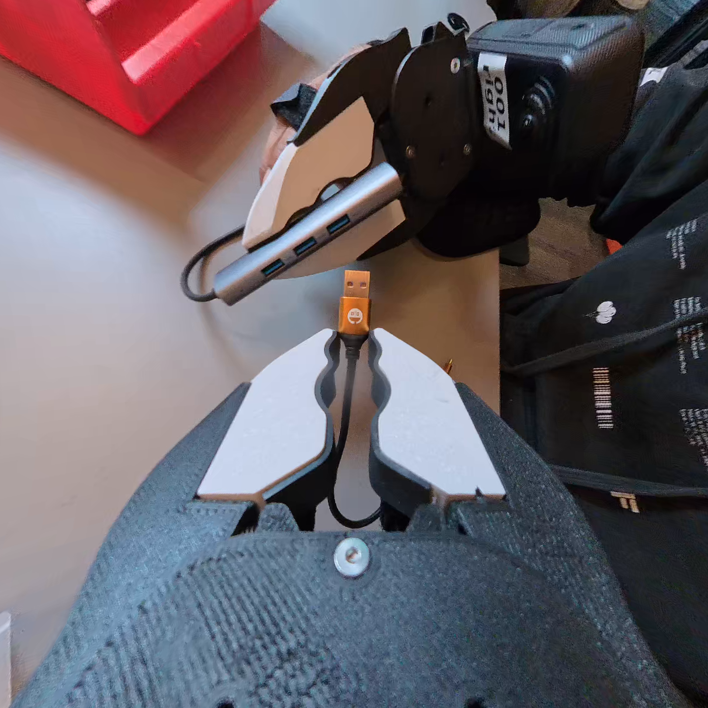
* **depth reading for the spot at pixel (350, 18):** 33 centimetres
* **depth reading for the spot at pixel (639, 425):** 22 centimetres
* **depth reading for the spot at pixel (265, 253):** 15 centimetres
